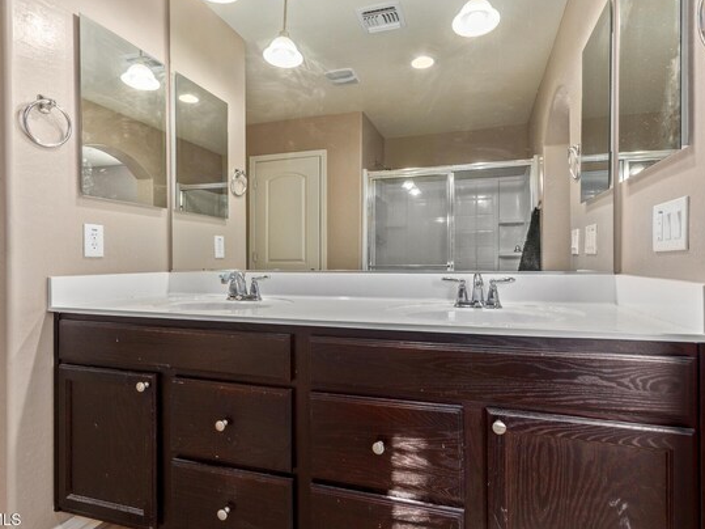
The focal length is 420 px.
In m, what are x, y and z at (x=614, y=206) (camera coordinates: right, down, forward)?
(0.84, -0.19, 1.35)

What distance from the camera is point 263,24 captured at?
1762 millimetres

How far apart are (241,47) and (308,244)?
3.02ft

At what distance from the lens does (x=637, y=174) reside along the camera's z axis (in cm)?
121

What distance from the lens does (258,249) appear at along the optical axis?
1.82 meters

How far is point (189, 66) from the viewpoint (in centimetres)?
194

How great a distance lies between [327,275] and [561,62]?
1.15m

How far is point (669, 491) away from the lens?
2.71 feet

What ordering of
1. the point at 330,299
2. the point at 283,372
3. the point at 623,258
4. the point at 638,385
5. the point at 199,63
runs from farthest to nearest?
the point at 199,63 > the point at 330,299 > the point at 623,258 > the point at 283,372 > the point at 638,385

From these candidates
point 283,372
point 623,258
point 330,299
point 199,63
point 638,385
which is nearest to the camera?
point 638,385

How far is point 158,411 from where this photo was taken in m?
1.23

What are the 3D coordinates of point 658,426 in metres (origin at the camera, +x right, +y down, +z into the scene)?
(0.61, 0.32, 0.84)

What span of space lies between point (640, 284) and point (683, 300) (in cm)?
28

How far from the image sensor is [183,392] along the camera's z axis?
1201mm

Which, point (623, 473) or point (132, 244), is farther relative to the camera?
point (132, 244)

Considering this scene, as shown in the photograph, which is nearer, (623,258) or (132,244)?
(623,258)

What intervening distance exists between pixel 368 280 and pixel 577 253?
2.44 feet

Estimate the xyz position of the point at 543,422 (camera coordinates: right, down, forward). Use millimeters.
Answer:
(410, 339, 899)

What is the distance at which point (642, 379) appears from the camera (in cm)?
85

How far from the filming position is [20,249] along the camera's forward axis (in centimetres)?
129

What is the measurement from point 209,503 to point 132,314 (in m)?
0.60

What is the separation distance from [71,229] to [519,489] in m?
1.58

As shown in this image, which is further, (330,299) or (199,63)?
(199,63)
